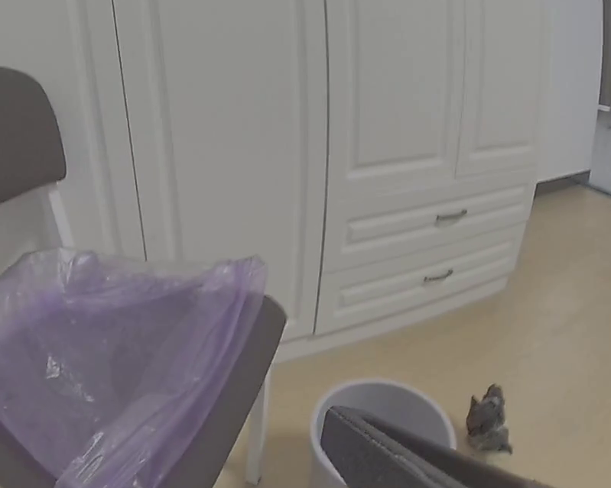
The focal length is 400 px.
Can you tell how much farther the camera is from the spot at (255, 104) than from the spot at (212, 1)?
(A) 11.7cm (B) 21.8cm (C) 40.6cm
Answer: A
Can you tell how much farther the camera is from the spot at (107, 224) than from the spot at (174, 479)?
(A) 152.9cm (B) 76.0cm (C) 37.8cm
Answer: C
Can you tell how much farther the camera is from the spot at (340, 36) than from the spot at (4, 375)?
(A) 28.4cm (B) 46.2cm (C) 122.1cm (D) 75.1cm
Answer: B
